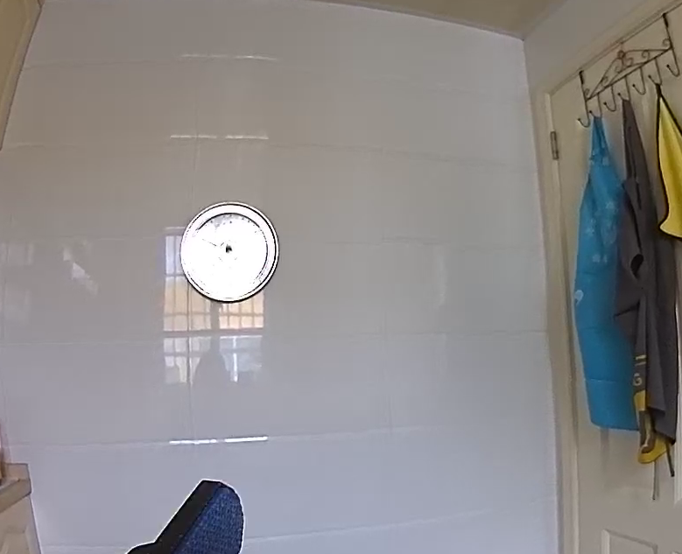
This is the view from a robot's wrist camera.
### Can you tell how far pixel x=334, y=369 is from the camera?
5.7ft

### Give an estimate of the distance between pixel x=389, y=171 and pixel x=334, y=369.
2.3ft

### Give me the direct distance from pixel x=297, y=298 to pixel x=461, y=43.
4.1ft

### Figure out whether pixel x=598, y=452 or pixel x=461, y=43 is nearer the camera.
Pixel x=598, y=452

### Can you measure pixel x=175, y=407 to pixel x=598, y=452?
4.3ft

